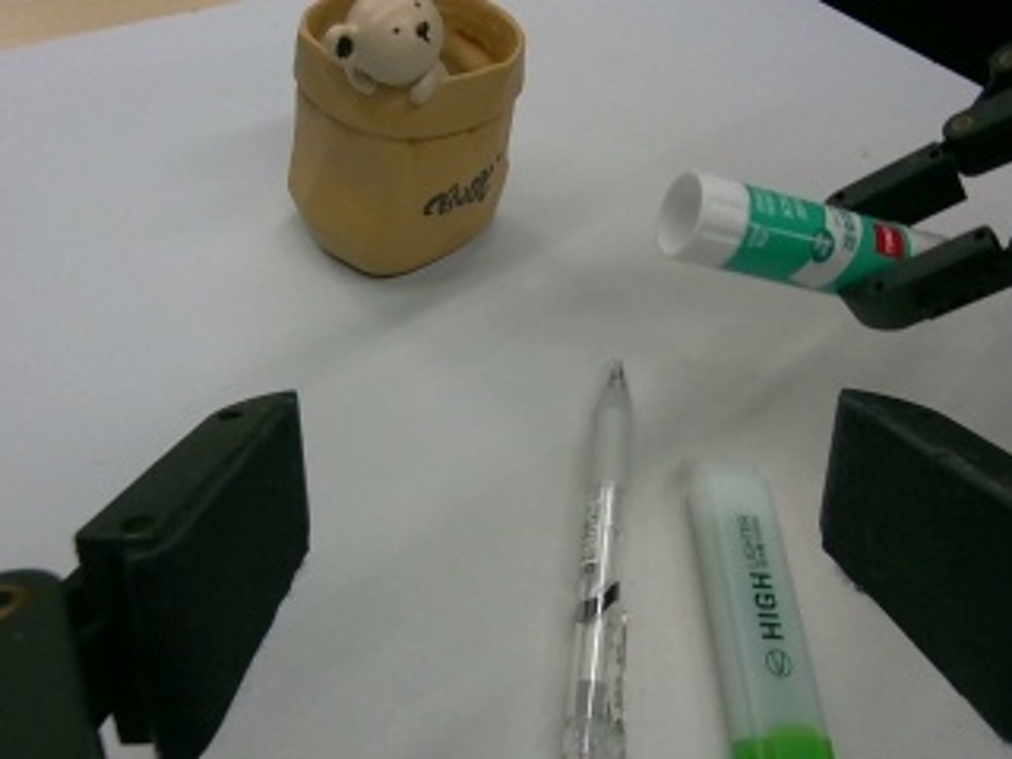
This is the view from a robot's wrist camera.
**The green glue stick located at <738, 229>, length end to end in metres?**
Approximately 0.067 meters.

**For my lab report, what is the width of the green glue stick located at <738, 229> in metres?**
Approximately 0.023 meters.

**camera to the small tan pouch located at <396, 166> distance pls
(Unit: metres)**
Approximately 0.224 meters.

